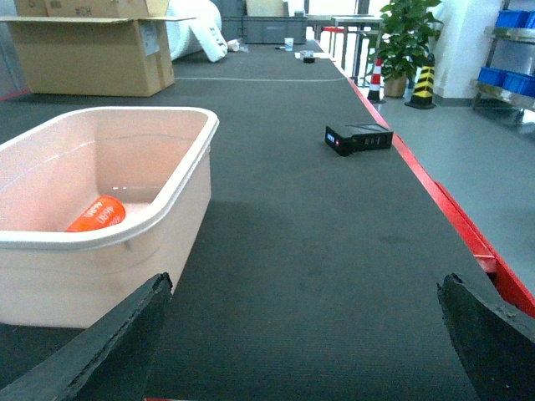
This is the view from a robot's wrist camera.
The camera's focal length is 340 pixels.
Check the distance from my fingertips to the capacitor. Report lengths in centimetres. Answer in JSON.
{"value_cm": 45}
Hey, is the box within 8.2 centimetres of your fingertips right now? Answer in JSON.
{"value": false}
